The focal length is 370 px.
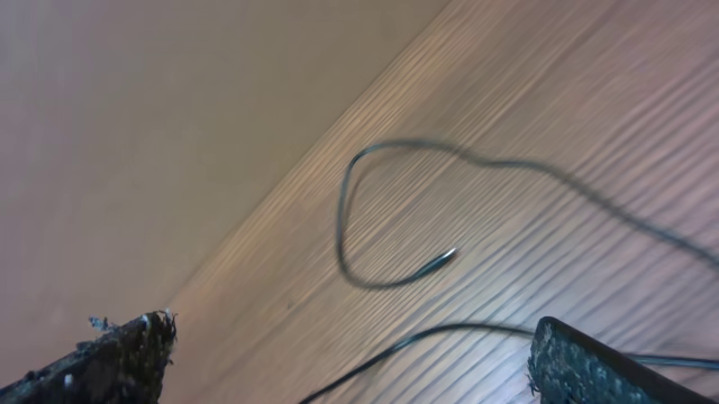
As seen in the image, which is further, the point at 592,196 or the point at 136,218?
the point at 136,218

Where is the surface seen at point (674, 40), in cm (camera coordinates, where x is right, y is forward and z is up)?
(23.4, 26.6, 11.7)

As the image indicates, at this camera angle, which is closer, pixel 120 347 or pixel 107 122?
pixel 120 347

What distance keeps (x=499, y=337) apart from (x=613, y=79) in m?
0.217

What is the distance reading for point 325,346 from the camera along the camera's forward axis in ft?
1.126

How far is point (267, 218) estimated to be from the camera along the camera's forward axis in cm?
46.5

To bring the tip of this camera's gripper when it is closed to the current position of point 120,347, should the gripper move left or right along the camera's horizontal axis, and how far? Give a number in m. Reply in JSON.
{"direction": "left", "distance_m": 0.048}

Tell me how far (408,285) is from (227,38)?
0.291m

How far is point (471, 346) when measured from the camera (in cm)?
26.9

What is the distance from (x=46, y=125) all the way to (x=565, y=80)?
0.462 m

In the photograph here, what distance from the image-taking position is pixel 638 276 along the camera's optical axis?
22.7 centimetres

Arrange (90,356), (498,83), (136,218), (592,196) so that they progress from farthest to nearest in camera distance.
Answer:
1. (136,218)
2. (498,83)
3. (592,196)
4. (90,356)

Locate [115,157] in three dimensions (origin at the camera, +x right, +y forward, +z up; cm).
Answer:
(-25.0, 37.5, 4.4)

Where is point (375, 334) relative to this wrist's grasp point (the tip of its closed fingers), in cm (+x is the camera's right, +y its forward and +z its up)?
(1.7, 22.3, -8.3)

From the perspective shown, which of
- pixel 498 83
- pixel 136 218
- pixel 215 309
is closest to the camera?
pixel 498 83

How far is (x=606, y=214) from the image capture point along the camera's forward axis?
250 mm

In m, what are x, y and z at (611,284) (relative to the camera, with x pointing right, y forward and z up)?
(0.165, 0.234, -0.055)

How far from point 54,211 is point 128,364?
1.346 ft

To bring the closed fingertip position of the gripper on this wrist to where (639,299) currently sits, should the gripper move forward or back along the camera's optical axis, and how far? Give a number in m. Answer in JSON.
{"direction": "forward", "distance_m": 0.128}

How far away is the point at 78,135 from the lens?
0.348 meters

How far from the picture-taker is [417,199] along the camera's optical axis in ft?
1.132

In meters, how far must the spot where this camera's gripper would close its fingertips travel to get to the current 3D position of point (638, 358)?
0.213

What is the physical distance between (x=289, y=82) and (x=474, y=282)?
0.285 metres

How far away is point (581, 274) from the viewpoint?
0.246 meters

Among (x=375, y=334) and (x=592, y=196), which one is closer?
(x=592, y=196)

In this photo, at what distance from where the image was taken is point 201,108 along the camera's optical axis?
1.257 ft

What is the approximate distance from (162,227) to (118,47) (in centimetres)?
21.4
